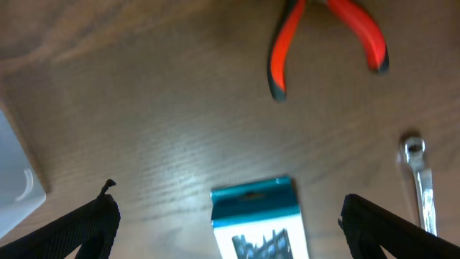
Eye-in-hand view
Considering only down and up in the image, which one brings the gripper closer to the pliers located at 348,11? Up.
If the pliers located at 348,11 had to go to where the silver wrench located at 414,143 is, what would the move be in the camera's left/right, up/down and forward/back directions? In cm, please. 6.7 cm right, 9.0 cm down and 2.9 cm forward.
